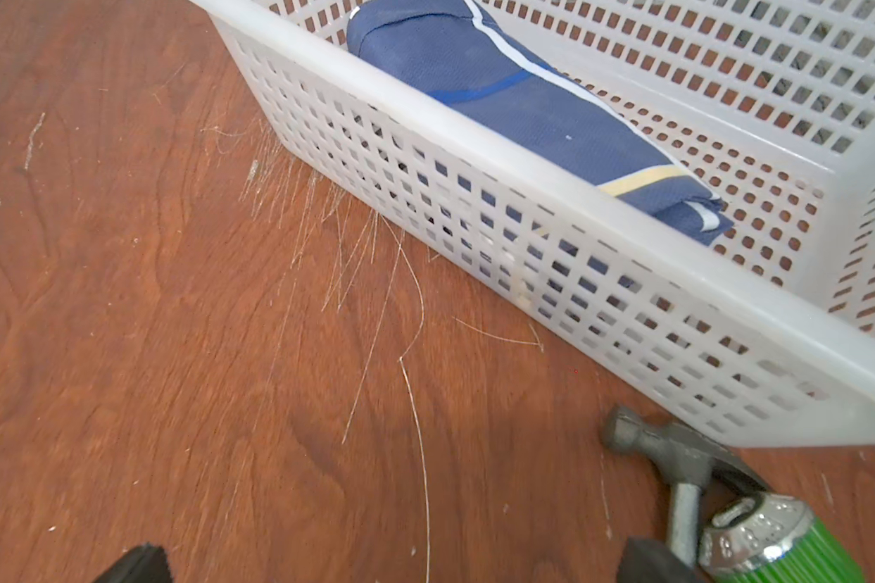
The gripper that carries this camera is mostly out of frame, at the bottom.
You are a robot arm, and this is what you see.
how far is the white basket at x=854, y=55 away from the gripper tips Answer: I estimate 32 centimeters.
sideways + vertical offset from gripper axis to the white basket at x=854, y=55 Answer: It's 23 centimeters right and 9 centimeters up.
